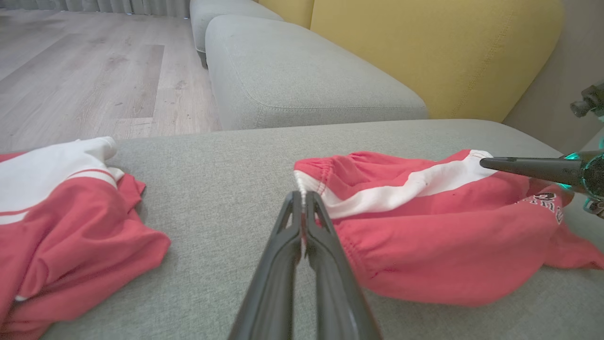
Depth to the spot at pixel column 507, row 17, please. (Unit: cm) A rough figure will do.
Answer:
54
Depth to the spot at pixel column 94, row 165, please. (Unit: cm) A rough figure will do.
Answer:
16
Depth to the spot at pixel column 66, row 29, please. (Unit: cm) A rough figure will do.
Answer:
175
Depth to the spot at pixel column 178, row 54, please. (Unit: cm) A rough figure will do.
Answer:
164
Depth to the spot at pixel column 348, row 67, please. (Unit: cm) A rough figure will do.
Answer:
72
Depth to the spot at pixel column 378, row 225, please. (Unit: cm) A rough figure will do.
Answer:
13
